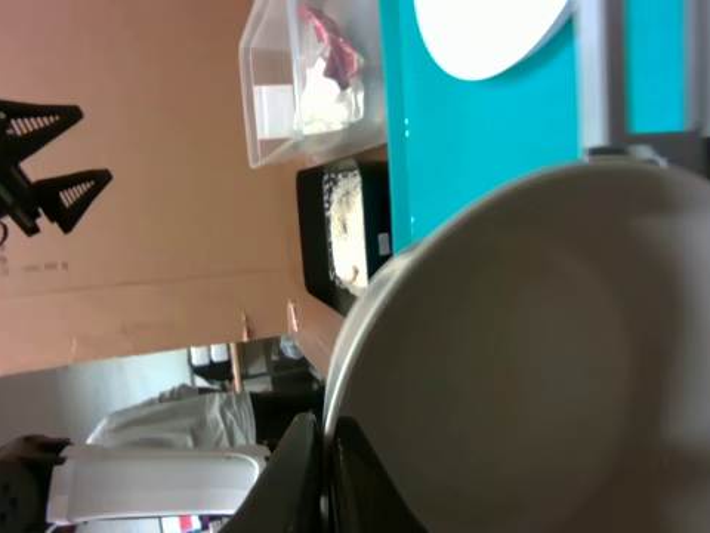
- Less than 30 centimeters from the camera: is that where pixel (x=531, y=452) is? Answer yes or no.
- Yes
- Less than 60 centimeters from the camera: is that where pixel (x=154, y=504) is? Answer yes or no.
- Yes
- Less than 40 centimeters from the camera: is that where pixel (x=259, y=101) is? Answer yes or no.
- No
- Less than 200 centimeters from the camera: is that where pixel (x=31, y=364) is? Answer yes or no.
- Yes
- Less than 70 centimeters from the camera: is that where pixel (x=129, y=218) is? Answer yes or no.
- No
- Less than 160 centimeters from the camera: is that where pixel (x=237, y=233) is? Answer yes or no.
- Yes
